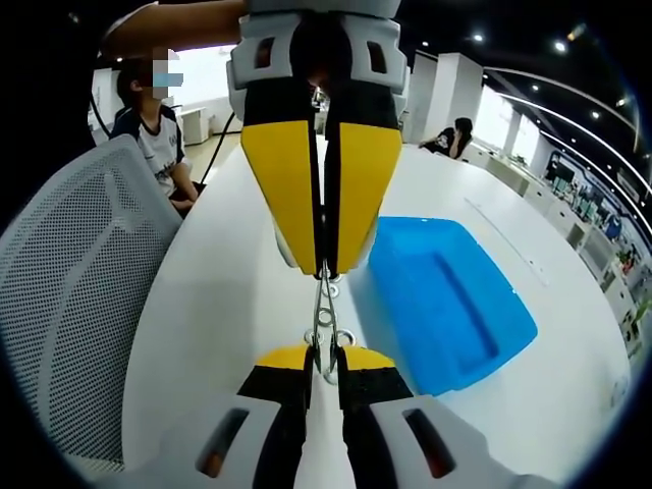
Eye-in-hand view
| depth to point (158, 136) | 51.7 cm |
| camera-nearest of point (320, 239) and point (239, 301) | Point (320, 239) |
| depth order point (177, 240) vs point (395, 276) - farther | Point (177, 240) |
| larger camera distance point (262, 322) or point (258, 267) | Point (258, 267) |
